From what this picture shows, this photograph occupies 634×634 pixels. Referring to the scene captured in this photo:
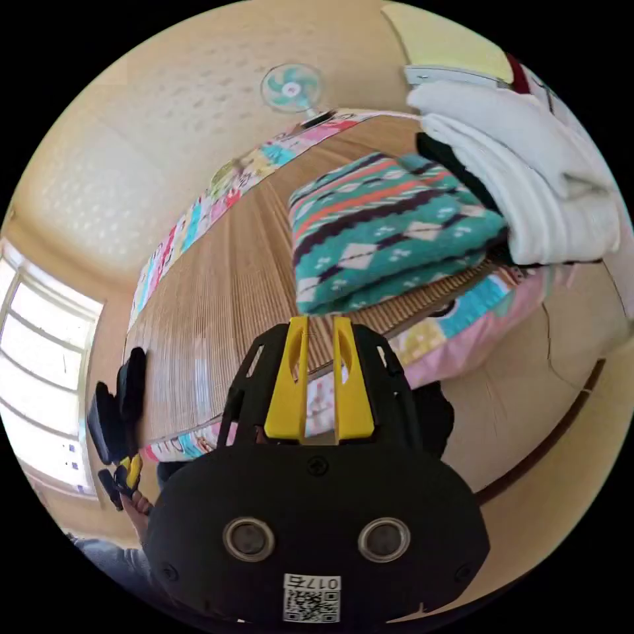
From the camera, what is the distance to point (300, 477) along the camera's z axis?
0.041 metres

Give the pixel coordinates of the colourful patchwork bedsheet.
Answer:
[436, 329]

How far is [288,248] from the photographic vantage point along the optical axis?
497mm

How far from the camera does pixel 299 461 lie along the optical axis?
4.5 cm

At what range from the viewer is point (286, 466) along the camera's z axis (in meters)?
0.044

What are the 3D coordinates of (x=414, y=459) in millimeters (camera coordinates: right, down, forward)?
(31, 42, 43)

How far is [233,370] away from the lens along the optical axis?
1.389 feet

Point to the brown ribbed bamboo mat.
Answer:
(217, 298)

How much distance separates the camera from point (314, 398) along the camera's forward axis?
0.282m

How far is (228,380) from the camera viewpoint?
1.383 ft

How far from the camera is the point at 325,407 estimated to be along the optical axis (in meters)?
0.272
